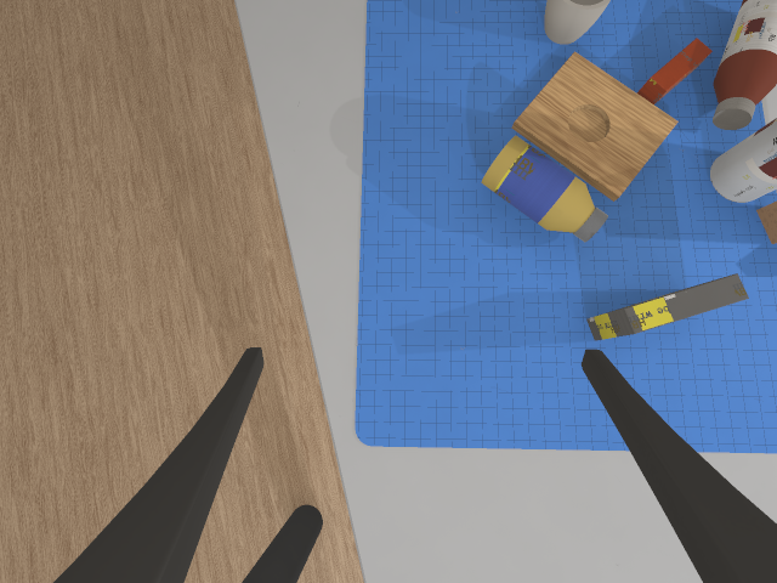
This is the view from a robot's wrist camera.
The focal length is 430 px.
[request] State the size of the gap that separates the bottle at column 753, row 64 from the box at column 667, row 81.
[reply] 13 millimetres
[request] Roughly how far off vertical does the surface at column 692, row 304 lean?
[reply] 90 deg
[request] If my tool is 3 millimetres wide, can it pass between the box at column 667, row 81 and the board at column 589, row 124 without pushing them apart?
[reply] Yep
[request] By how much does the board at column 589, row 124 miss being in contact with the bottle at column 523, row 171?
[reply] 26 millimetres
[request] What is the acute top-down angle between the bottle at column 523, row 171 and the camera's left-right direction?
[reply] 39 deg
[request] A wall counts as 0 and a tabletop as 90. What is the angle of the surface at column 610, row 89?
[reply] 90 deg
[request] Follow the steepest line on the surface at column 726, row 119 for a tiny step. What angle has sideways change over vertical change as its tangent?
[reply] 0 deg
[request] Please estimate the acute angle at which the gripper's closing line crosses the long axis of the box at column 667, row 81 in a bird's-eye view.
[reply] 41 deg
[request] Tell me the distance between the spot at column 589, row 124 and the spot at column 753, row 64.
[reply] 144 millimetres
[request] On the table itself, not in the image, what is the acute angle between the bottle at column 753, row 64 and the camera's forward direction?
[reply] 28 deg
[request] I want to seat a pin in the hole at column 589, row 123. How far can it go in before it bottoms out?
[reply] 8 millimetres
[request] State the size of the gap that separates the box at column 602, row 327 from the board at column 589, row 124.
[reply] 100 millimetres
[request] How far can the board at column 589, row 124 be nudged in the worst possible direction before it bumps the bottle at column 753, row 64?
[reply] 29 millimetres
